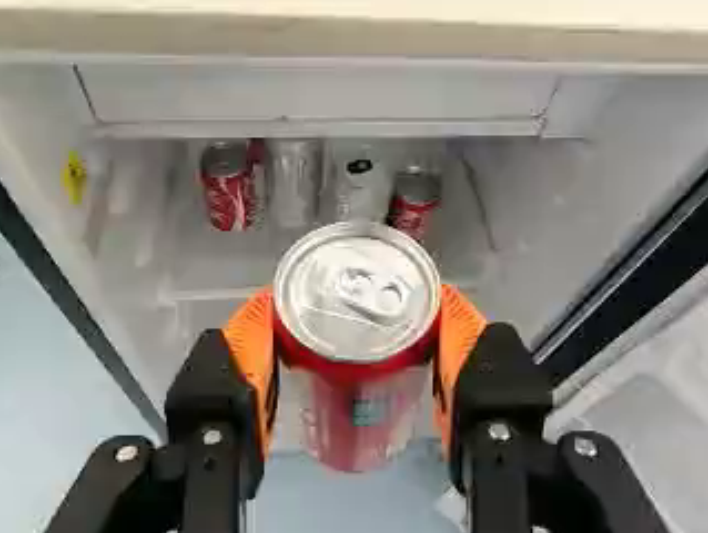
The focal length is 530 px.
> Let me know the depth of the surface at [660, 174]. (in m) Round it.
0.36 m, roughly.
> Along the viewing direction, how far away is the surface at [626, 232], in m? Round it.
Somewhere near 0.41 m.
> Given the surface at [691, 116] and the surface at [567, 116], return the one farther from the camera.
The surface at [567, 116].
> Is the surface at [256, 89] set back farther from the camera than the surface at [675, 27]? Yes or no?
Yes
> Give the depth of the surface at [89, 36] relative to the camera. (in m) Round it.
Approximately 0.21 m.
